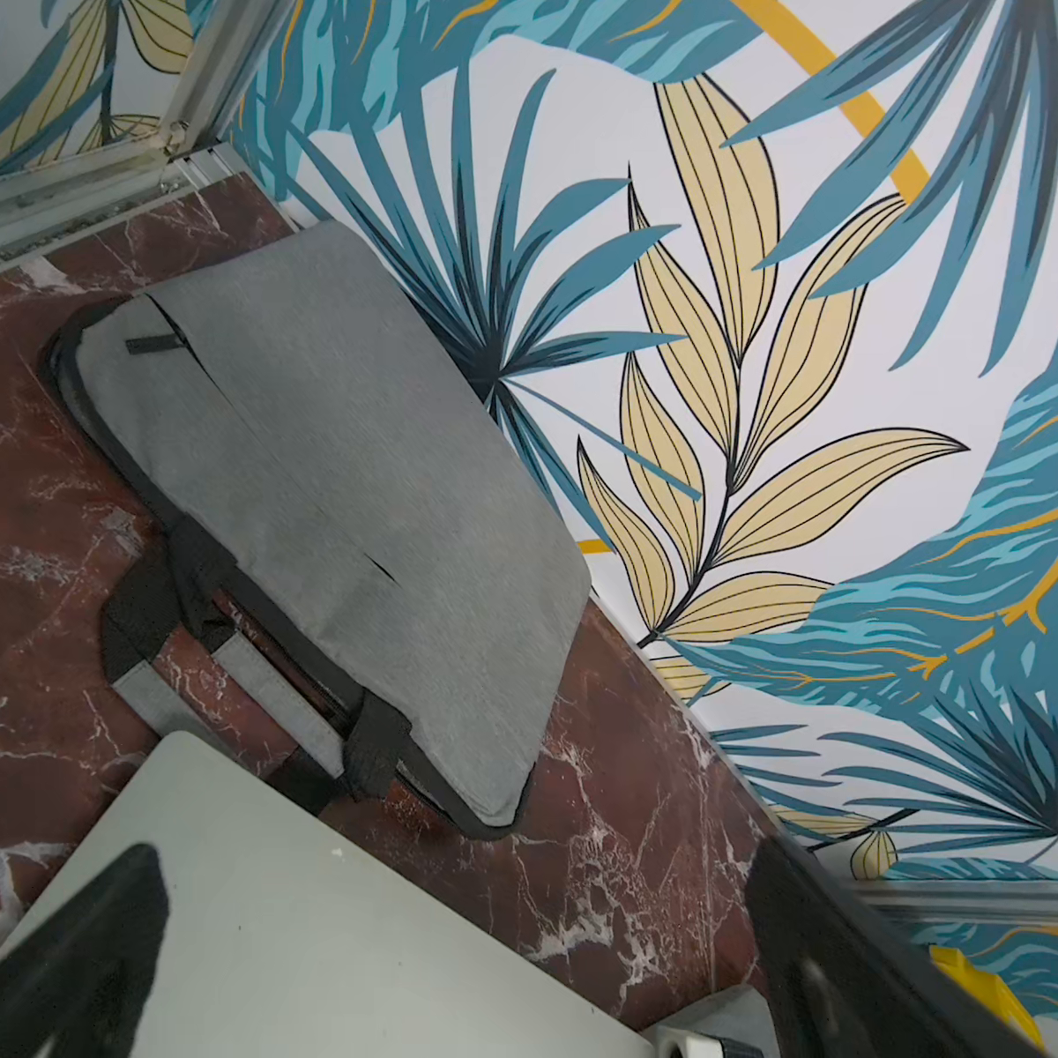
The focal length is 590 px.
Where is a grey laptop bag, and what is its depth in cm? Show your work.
Location: (267, 391)
Endpoints: (130, 298), (496, 836)
Apparent size = √((496 − 130)² + (836 − 298)²) = 651 px
True size ≈ 38.8 cm
Depth = focal length × true size / apparent size = 590 × 38.8 / 651 = 35.2 cm
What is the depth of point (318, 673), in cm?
35.9
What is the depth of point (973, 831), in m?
0.726
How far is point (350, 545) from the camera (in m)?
0.392
